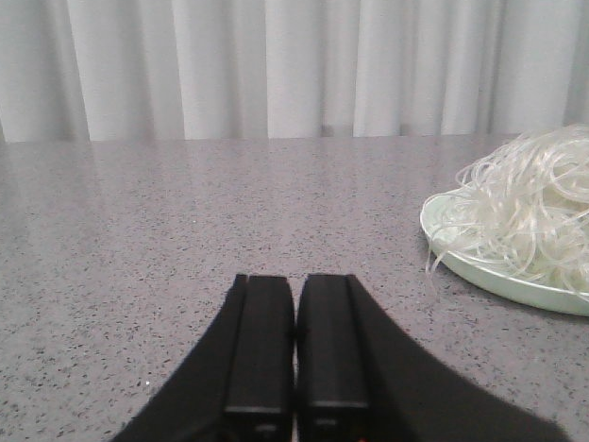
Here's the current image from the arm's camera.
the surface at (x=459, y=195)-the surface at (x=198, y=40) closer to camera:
the surface at (x=459, y=195)
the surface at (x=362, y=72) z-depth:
65.7 centimeters
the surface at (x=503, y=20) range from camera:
65.2 centimeters
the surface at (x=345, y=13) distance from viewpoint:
65.0 centimeters
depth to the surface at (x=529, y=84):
65.8 centimeters
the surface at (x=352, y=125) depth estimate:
73.3 centimeters
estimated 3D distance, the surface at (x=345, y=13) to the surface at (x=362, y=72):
8.6 centimeters
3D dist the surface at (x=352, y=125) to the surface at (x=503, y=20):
25.8 centimeters
